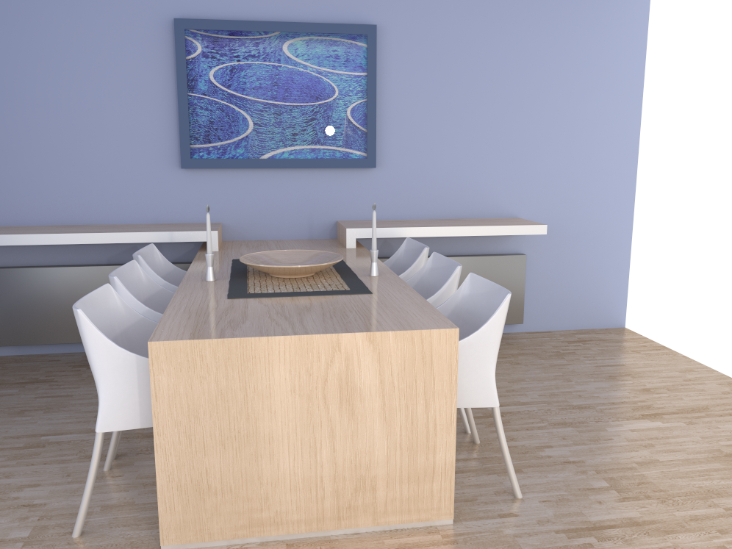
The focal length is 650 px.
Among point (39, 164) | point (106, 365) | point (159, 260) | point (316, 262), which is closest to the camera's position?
point (106, 365)

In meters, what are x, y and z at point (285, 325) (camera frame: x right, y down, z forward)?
(-0.27, 0.17, 2.21)

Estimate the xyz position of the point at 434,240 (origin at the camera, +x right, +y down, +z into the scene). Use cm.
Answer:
(48, -24, 455)

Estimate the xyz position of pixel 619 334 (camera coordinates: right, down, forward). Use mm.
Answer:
(1843, 432, 4741)

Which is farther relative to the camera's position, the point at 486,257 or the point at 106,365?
the point at 486,257

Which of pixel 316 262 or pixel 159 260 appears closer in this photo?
pixel 316 262

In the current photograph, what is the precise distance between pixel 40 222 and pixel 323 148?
1846 mm

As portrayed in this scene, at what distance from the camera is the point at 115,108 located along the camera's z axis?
4046mm

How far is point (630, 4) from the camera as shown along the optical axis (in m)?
4.47

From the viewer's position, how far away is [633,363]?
4082mm

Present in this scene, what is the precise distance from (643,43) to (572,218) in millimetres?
1293

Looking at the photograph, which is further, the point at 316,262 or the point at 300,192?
the point at 300,192

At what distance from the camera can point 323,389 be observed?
84.3 inches

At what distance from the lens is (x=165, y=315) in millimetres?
2340

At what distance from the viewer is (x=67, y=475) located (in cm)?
265

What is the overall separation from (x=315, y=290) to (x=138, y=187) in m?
1.97

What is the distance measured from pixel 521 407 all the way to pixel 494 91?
2.20m

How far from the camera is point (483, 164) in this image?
4.51 m

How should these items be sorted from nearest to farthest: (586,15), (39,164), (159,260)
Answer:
(159,260) → (39,164) → (586,15)

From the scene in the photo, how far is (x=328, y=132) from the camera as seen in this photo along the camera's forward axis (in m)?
4.22

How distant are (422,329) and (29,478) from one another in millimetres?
1739

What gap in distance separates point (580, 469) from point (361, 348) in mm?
1220

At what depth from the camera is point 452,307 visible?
2802 mm
